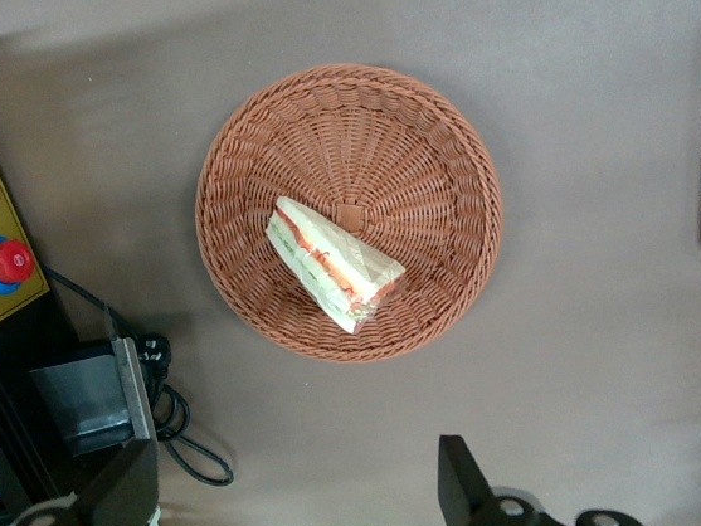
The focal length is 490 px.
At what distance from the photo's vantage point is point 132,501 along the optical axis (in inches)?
5.10

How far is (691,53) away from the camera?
45.1 centimetres

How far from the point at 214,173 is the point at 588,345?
1.486 feet

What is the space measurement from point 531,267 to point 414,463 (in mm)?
293

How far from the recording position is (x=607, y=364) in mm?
566

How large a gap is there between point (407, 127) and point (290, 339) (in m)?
0.245

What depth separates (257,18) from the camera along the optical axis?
17.99 inches

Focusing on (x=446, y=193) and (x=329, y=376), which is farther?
(x=329, y=376)

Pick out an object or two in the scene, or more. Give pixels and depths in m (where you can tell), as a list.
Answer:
- round reddish-brown basket (439,162): 0.488 m
- sandwich (335,262): 0.434 m
- red button (5,262): 0.469 m
- black cable (181,433)

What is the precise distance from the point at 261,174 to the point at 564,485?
54.6cm

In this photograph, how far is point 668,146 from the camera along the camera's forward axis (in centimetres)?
48.1

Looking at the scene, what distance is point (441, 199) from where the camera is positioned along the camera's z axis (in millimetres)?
499

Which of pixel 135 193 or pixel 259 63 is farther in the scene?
pixel 135 193

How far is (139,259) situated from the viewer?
0.542 m

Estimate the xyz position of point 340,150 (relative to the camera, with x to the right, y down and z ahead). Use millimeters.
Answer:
(-10, -112, 483)

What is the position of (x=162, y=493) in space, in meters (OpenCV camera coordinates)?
(-0.247, 0.305, 0.653)

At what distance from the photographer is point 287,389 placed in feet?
1.942

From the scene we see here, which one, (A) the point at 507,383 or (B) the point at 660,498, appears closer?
(A) the point at 507,383
